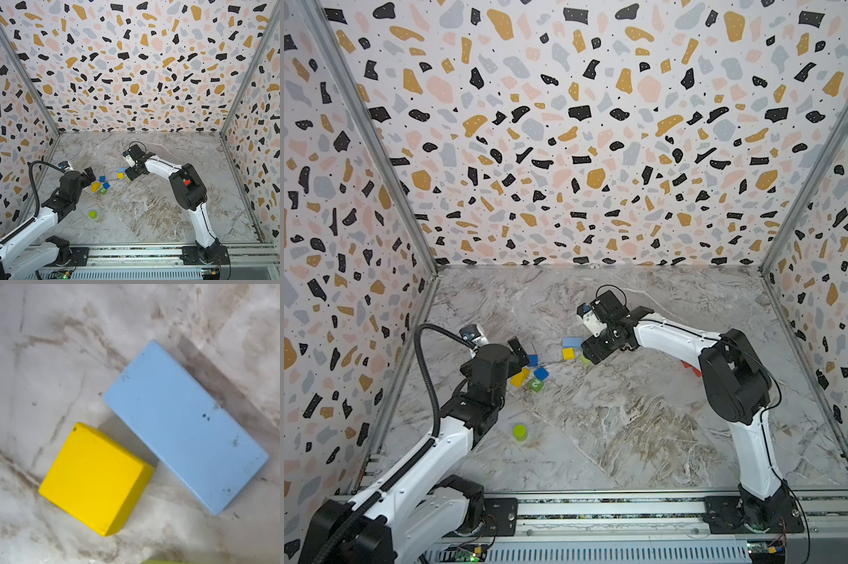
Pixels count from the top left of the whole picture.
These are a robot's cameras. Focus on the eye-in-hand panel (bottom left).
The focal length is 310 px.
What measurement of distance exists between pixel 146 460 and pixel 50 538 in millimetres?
51

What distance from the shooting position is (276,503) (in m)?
0.114

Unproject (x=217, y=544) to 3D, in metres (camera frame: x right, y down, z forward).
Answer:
(0.030, 0.046, 0.120)

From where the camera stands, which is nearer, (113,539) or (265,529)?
(265,529)

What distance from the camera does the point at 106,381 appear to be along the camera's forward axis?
0.484 ft

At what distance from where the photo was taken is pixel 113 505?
12.2 cm

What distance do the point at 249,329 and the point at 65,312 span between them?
7.9 cm

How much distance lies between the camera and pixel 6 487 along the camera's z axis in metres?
0.155

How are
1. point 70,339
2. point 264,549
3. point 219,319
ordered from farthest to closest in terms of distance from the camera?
point 70,339, point 219,319, point 264,549

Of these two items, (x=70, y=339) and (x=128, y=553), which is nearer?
(x=128, y=553)

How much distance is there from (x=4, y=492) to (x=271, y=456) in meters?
0.114

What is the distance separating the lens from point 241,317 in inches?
5.17

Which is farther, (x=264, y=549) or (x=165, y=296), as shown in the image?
(x=165, y=296)

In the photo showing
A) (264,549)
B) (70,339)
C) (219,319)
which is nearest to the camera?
(264,549)

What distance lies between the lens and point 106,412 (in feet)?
0.478

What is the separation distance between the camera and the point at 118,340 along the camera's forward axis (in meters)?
0.148

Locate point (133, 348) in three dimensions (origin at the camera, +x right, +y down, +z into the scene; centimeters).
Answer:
(-0.1, -2.9, 14.6)

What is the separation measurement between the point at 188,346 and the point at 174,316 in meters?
0.013

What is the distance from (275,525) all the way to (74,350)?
0.109 m

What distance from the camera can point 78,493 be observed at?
12.8cm

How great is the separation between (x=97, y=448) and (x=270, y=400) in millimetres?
70

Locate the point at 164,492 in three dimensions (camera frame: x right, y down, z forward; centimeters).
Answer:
(1.0, 2.7, 13.2)

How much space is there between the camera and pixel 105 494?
0.124m
